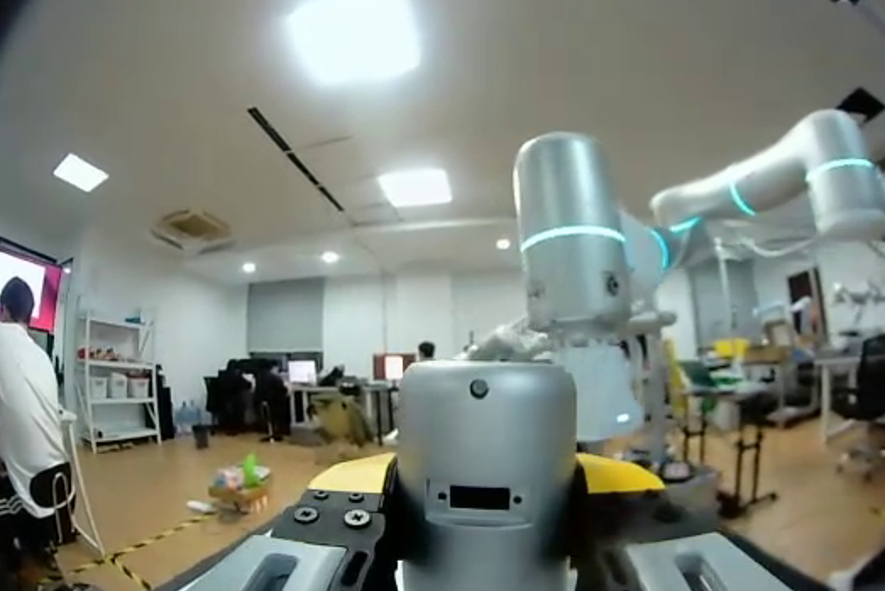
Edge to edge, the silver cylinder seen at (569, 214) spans 92 millimetres.
